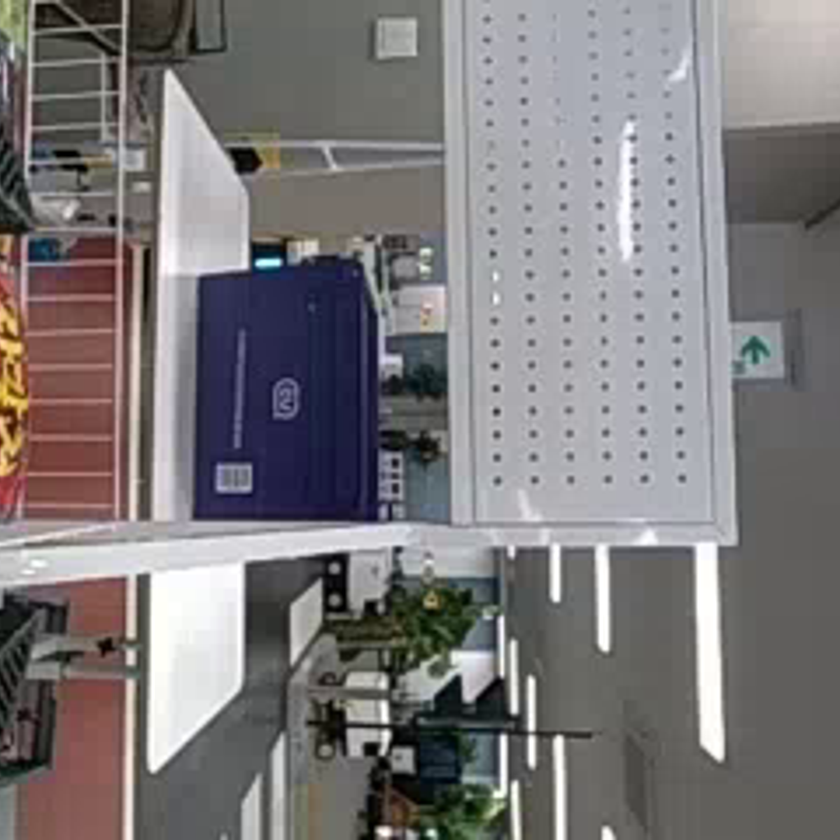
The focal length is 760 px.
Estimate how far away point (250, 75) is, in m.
2.36
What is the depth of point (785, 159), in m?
2.32
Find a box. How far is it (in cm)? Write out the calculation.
Location: (288, 323)
Endpoints: (199, 387), (374, 391)
Apparent size = sqrt((374 - 199)**2 + (391 - 387)**2) = 175 px
Real size ~ 33.4 cm
Depth = focal length * real size / apparent size = 760 * 33.4 / 175 = 145.1 cm
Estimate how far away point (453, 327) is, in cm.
53.9
